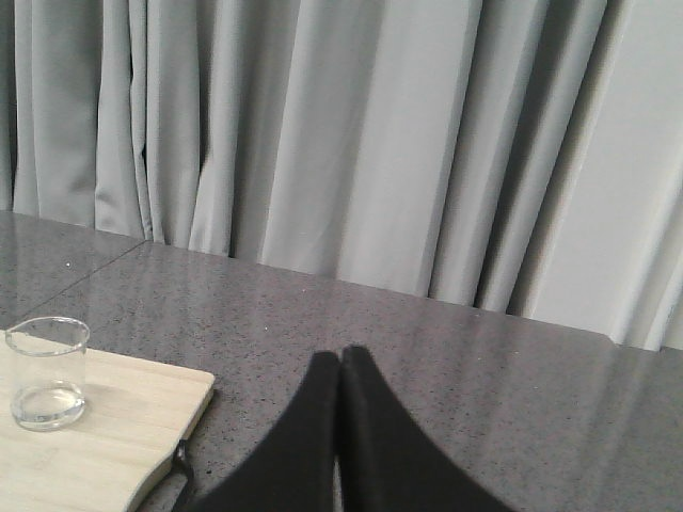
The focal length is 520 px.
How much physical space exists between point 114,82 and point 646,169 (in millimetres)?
691

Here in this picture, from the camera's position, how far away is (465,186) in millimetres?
703

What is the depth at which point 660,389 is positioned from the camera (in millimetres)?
607

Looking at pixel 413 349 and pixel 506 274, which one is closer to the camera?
pixel 413 349

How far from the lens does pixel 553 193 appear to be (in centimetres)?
71.1

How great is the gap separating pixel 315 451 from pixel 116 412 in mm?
352

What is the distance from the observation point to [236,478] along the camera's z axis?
6.9 cm

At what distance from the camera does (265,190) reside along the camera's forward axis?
2.433 ft

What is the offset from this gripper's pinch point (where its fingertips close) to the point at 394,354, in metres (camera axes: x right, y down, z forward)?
(0.052, 0.088, 0.450)

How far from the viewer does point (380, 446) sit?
0.077 metres

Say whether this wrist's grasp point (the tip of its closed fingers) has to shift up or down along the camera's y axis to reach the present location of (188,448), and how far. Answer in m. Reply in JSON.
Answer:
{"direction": "down", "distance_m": 0.115}

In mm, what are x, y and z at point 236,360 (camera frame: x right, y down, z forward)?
(-105, 111, 502)

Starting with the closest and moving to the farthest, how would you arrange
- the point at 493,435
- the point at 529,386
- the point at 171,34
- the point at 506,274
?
1. the point at 493,435
2. the point at 529,386
3. the point at 171,34
4. the point at 506,274

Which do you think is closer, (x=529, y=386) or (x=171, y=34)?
(x=529, y=386)

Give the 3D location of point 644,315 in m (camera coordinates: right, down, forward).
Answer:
(0.402, 0.095, 0.710)

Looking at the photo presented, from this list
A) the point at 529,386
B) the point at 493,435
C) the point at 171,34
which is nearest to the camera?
the point at 493,435

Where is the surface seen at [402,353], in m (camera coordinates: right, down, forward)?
(0.063, 0.120, 0.573)

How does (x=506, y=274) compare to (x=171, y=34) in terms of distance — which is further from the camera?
(x=506, y=274)

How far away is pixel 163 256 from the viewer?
0.716 metres

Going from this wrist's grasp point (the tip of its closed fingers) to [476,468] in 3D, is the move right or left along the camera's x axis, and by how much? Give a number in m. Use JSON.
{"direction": "right", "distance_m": 0.103}

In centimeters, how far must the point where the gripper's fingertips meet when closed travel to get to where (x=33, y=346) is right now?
33.0

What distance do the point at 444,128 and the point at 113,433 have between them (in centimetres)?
50.6

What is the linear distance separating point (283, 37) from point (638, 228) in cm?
52.2

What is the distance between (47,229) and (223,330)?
352 millimetres

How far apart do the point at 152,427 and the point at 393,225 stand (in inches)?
17.29

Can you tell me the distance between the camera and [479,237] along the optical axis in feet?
2.355

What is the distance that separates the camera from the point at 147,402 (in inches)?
15.47
